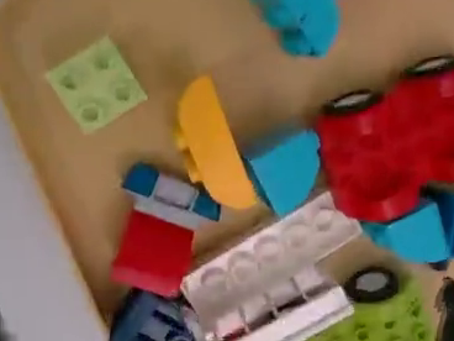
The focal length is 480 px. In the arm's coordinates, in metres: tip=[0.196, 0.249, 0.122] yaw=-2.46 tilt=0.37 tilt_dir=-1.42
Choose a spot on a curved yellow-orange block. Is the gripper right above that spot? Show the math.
Curved yellow-orange block: pixel (212, 142)
Where the gripper would land: (166, 176)
Gap right in the picture ≈ 0.019 m
Gap up in the picture ≈ 0.018 m
Picture right, in the arm's axes = (cos(yaw), sin(yaw)) = (cos(-2.46), sin(-2.46)) = (-0.777, -0.630)
Picture up, in the arm's axes = (-sin(yaw), cos(yaw)) = (0.630, -0.777)
Move = gap right × picture right + gap up × picture up = 0.019 × (-0.777, -0.630) + 0.018 × (0.630, -0.777) = (-0.003, -0.026) m
Goal = tip + move = (0.196, 0.249) + (-0.003, -0.026) = (0.193, 0.223) m
Distance to move = √((-0.003)² + (-0.026)²) = 0.026 m
Lined up (within 0.02 m)? 0.026 ≥ 0.02, so no
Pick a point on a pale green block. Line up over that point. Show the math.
Pale green block: pixel (96, 85)
Where the gripper would land: (166, 176)
Gap right in the picture ≈ -0.030 m
Gap up in the picture ≈ 0.044 m
Picture right, in the arm's axes = (cos(yaw), sin(yaw)) = (cos(-2.46), sin(-2.46)) = (-0.777, -0.630)
Picture up, in the arm's axes = (-sin(yaw), cos(yaw)) = (0.630, -0.777)
Move = gap right × picture right + gap up × picture up = -0.030 × (-0.777, -0.630) + 0.044 × (0.630, -0.777) = (0.051, -0.015) m
Goal = tip + move = (0.196, 0.249) + (0.051, -0.015) = (0.247, 0.234) m
Distance to move = √(0.051² + (-0.015)²) = 0.053 m
Lined up already (within 0.02 m)? 0.053 ≥ 0.02, so no
